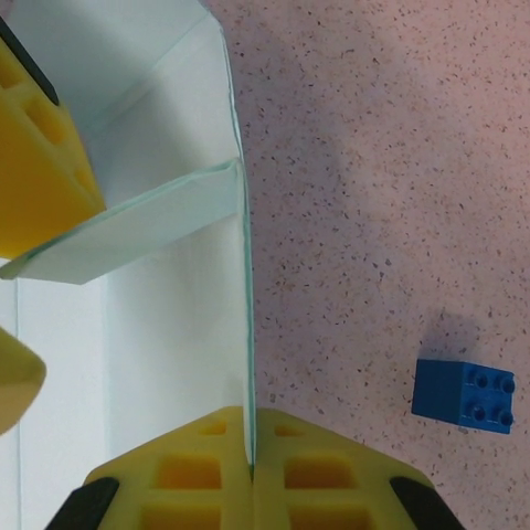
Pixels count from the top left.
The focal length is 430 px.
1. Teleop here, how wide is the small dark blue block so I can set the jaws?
~3.1 cm.
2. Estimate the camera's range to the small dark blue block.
~21.5 cm.
